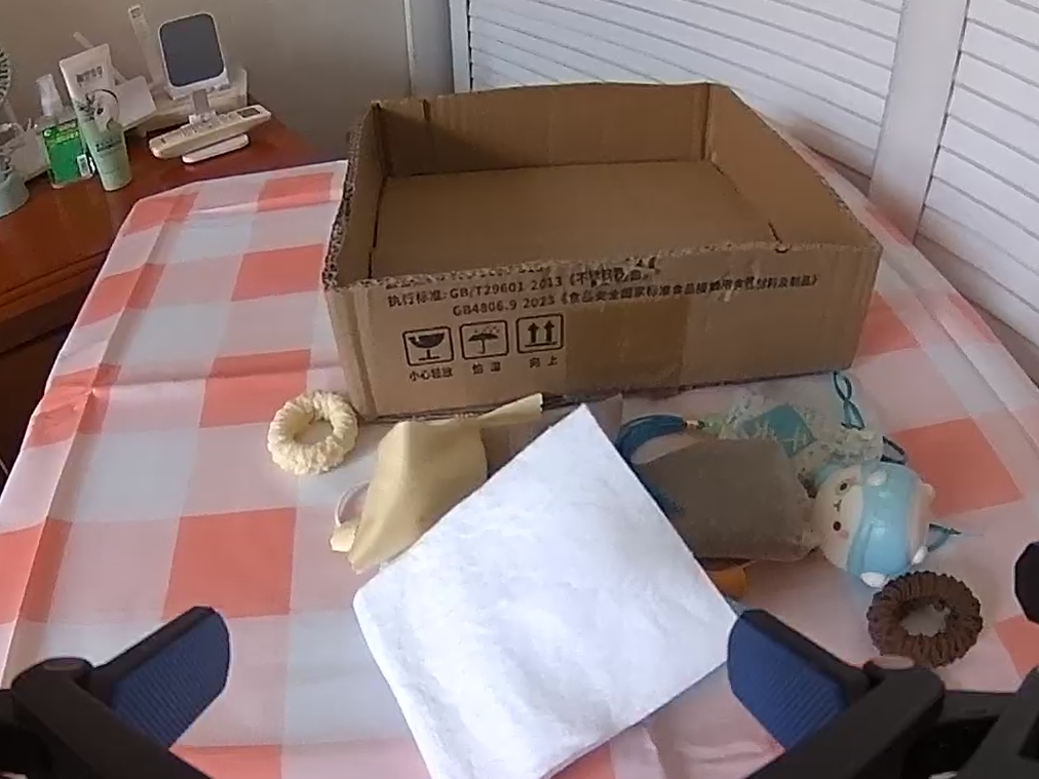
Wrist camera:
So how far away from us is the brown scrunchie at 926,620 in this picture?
0.261 m.
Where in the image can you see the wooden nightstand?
7,259
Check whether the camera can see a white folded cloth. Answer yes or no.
Yes.
